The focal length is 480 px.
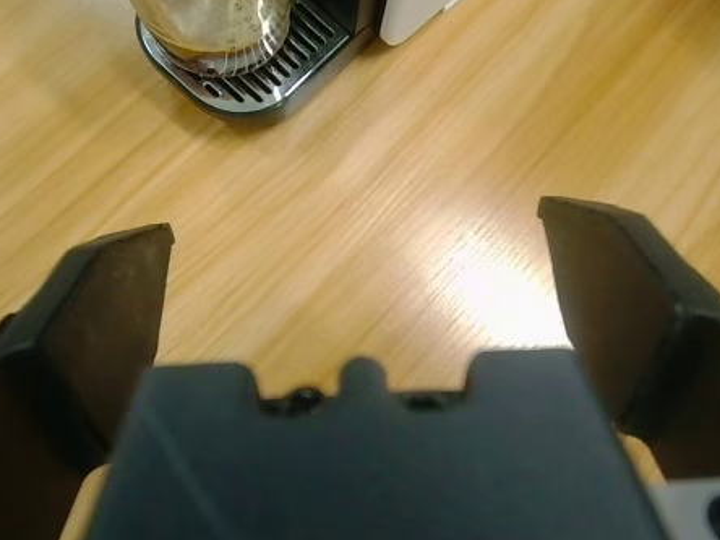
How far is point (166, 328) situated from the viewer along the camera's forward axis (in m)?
0.219

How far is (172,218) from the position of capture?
0.747 ft

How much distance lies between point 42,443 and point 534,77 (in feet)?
0.899

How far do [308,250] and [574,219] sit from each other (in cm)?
14.5

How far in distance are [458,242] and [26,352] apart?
0.201 metres

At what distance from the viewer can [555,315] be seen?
24.3cm

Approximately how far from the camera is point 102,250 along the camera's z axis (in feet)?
0.301

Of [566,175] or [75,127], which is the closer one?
[75,127]

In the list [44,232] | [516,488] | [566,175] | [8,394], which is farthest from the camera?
[566,175]

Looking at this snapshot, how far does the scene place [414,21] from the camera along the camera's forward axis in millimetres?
244

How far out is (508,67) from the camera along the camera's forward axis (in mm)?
264

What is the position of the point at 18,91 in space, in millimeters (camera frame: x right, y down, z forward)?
(-166, -87, 228)

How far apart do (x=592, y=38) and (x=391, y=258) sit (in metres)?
0.175

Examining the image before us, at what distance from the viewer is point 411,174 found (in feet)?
0.810

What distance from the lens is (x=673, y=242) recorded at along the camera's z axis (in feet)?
0.845

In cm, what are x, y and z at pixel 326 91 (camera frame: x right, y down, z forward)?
(-1.7, -9.3, 24.9)

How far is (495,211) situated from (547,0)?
13.2cm

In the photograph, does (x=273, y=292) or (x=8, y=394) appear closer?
(x=8, y=394)

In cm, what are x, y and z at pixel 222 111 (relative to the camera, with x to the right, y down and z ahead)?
(-6.3, -7.3, 21.7)

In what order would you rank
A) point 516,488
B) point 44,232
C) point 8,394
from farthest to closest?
point 44,232 → point 8,394 → point 516,488

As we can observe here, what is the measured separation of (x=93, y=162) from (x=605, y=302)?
0.227 m

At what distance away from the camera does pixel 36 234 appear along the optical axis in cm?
21.8

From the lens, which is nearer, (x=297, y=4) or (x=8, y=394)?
(x=8, y=394)
